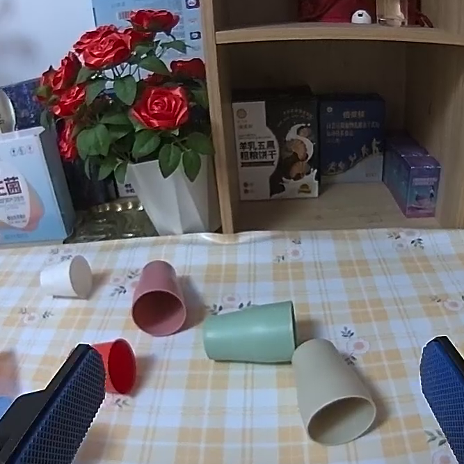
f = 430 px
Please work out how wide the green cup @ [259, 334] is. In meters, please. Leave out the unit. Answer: 0.066
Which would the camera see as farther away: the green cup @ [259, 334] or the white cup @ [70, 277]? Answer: white cup
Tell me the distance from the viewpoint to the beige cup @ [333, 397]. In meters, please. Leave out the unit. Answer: 0.378
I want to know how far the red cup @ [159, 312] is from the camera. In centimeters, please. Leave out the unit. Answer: 59.2
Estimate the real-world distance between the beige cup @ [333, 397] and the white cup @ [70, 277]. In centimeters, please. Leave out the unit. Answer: 43.4
